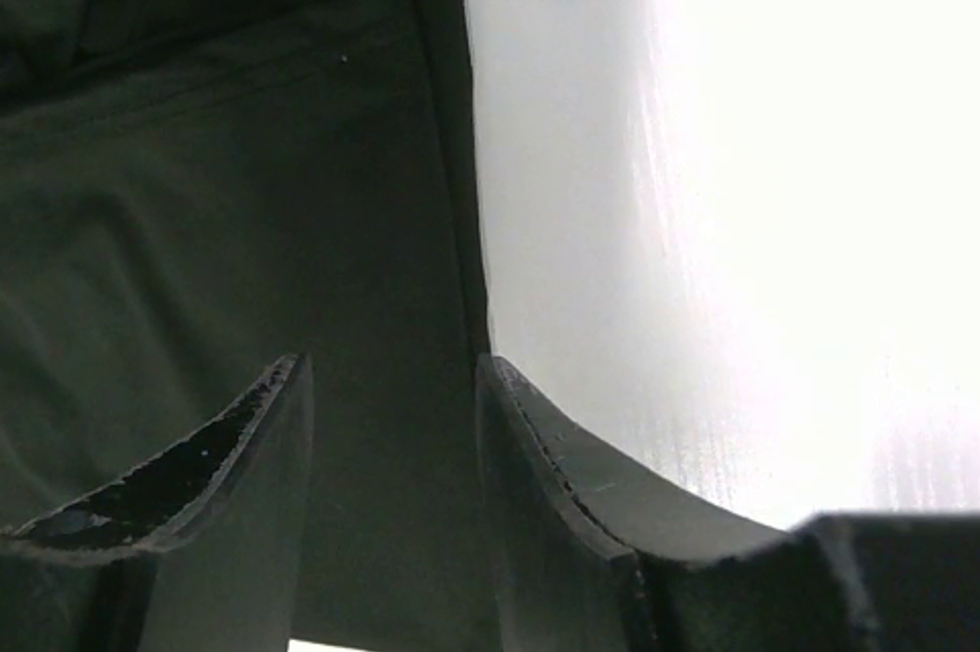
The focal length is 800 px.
how far from the black t-shirt seen at (x=145, y=237) are the gripper tips right now
Give it in meters. Answer in a sentence. -> Distance is 0.128 metres.
